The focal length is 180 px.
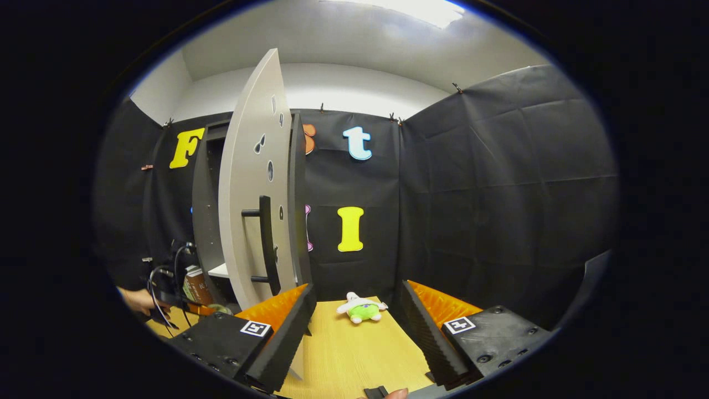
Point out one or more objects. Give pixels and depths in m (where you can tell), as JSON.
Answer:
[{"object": "door", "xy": [249, 183], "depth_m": 0.214}, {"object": "table", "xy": [354, 354]}, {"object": "black handle", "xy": [266, 244]}]

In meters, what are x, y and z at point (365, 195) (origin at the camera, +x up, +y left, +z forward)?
(0.059, -0.064, 1.171)

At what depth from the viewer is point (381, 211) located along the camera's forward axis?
120.4 cm

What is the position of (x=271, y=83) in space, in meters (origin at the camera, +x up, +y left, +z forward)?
(0.262, 0.162, 0.239)

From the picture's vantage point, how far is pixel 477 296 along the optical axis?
1.876 feet

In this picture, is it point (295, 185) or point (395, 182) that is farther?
point (395, 182)

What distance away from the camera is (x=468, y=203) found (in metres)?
0.708

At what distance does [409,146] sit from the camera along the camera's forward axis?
1.175m

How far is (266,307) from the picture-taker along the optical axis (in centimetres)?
9.2

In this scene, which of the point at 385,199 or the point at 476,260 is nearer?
the point at 476,260

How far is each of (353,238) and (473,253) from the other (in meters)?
0.733

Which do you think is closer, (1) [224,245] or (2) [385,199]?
(1) [224,245]

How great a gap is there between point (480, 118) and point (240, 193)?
943mm

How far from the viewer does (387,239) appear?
47.74 inches

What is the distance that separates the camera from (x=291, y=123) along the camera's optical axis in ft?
1.699

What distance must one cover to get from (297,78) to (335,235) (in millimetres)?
1453

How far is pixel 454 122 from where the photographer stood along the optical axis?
2.461 ft

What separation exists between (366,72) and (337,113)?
882mm
